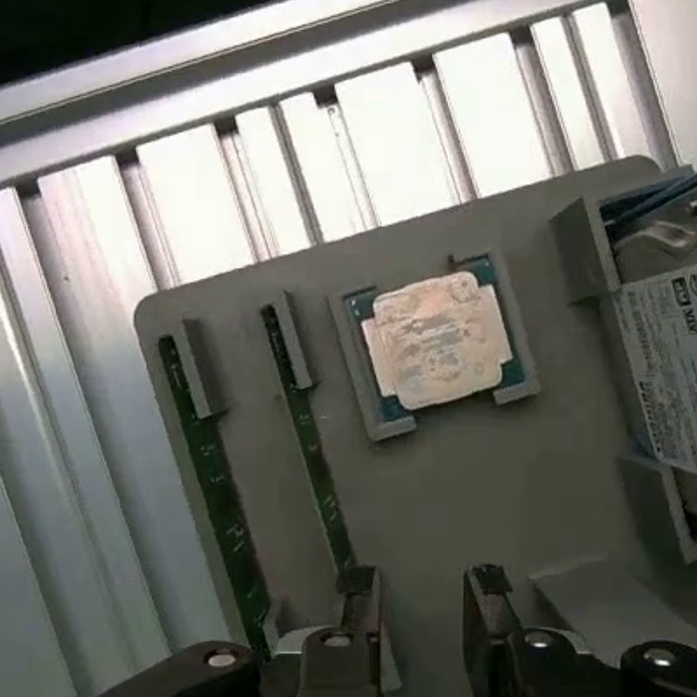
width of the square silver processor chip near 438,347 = 48 mm
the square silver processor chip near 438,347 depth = 243 mm
